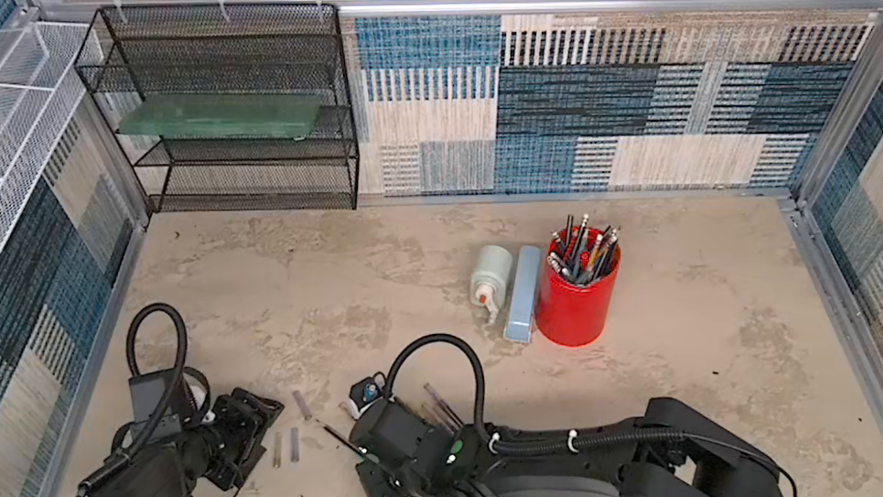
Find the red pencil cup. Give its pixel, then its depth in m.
(569, 318), 1.040 m
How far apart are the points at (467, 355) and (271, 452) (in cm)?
35.2
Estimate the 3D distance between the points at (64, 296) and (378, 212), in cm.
50.3
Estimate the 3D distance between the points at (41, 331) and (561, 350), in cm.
74.0
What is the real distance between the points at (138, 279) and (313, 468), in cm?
46.1
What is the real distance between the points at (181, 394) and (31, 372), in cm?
32.0
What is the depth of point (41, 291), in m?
0.973
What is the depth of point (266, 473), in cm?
93.0
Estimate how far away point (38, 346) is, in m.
0.962
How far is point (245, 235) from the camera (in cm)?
119.2
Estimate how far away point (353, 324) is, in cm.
106.7
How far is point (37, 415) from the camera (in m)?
0.955
